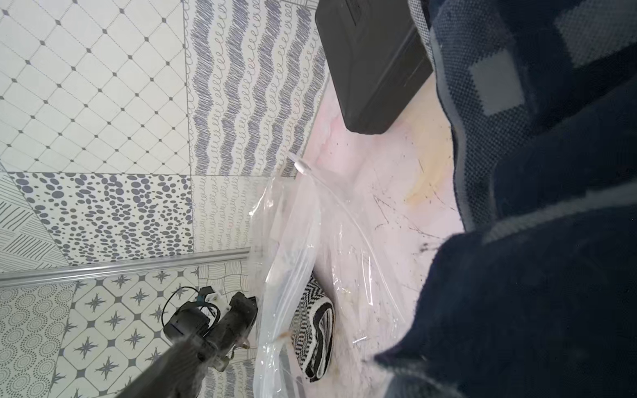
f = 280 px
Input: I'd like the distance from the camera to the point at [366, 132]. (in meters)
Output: I'd estimate 0.367 meters.
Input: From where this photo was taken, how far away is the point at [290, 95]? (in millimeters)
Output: About 600 millimeters from the camera.
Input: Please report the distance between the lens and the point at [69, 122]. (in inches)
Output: Its depth is about 20.6 inches.
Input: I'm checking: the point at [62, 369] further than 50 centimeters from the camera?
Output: Yes.
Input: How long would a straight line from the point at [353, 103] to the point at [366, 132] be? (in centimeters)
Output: approx 4.2 centimeters
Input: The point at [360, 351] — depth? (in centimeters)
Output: The camera is 46.4 centimeters from the point at [360, 351].
